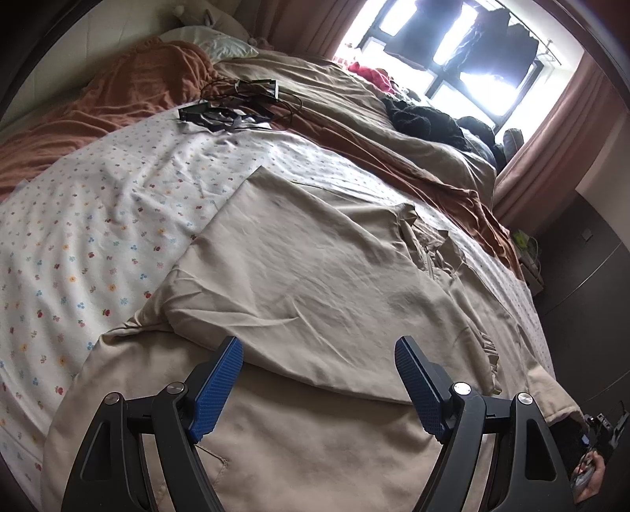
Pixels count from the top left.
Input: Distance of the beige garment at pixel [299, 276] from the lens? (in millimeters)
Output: Approximately 252mm
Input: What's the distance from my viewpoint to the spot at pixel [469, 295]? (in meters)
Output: Approximately 0.411m
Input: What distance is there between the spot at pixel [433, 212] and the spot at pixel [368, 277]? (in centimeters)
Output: Approximately 38.7cm
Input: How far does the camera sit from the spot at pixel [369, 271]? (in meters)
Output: Approximately 0.312m
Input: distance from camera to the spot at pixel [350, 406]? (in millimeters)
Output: Approximately 186mm
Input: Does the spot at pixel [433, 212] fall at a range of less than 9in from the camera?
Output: No
